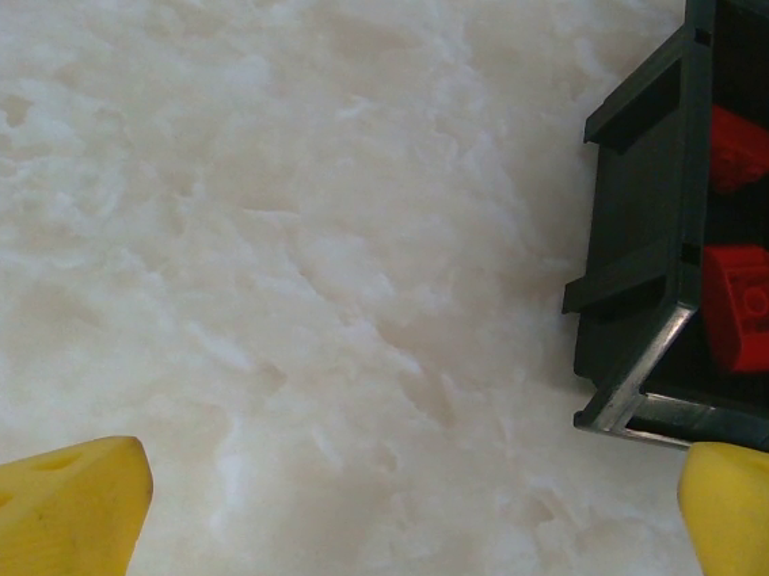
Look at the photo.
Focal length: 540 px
Where's the black bin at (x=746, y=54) relative to the claw, left or right?
Right.
How much more forward travel do the fingers need to be level with the black bin?
Approx. 17.9 cm.
Is it an upward or downward move in the gripper's image to point at the black bin?
Up.
